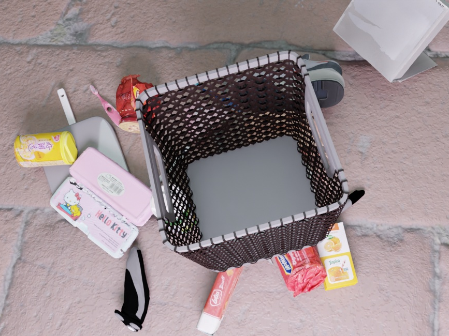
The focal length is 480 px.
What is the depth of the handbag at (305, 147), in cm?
96.7
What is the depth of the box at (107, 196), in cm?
94.3
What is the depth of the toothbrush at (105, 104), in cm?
103.8
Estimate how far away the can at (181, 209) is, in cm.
90.2
